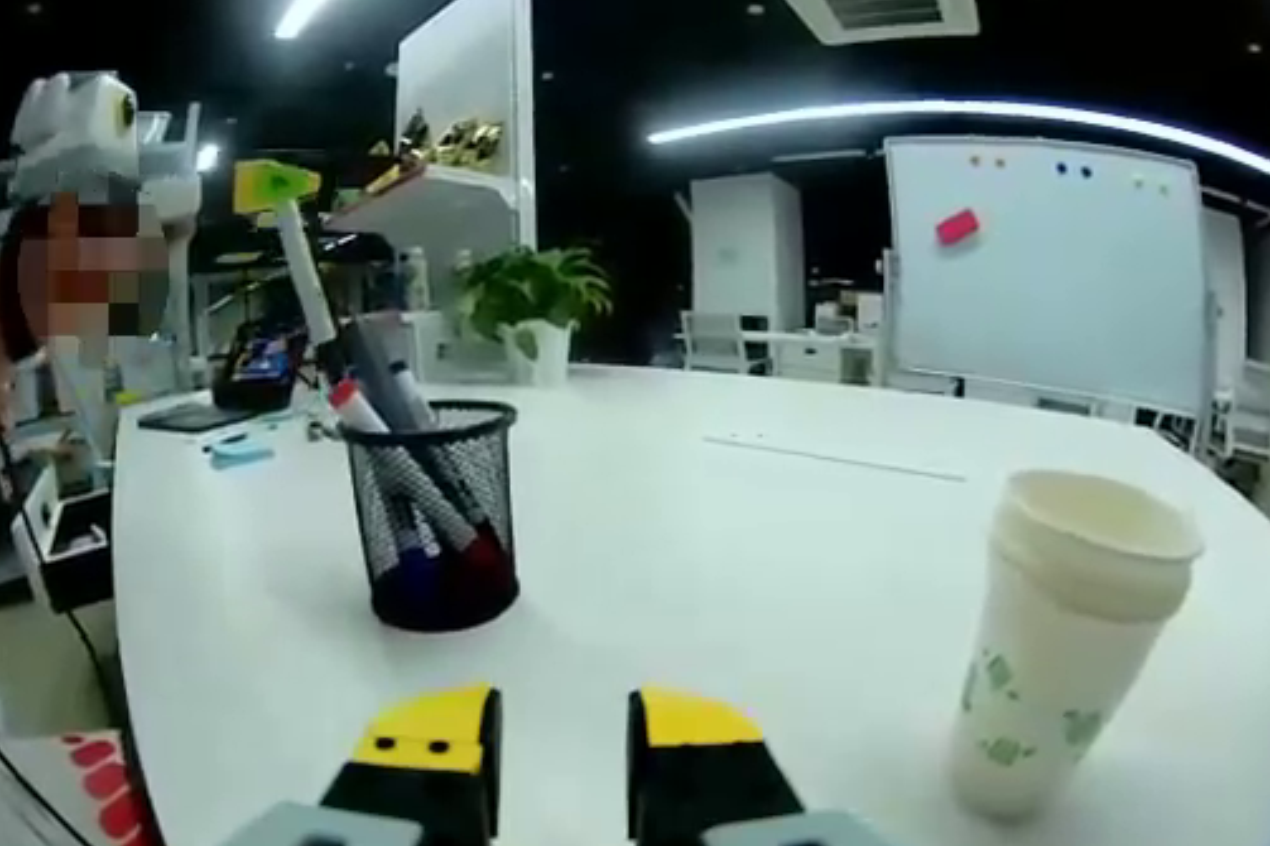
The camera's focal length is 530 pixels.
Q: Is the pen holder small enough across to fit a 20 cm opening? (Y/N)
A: Y.
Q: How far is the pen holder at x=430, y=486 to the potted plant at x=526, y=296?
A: 88.2 cm.
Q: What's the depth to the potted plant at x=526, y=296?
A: 105.2 cm.
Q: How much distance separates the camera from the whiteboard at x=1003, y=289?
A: 88.1 cm.
